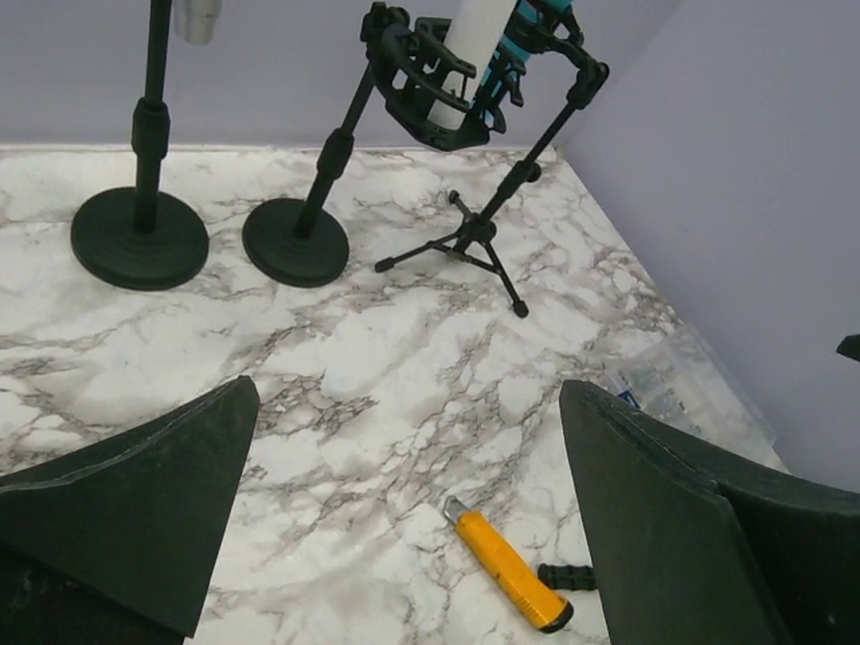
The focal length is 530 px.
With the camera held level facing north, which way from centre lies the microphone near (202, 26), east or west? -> West
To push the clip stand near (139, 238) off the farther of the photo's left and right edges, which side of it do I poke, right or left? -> Left
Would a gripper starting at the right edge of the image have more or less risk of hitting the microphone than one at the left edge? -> Less
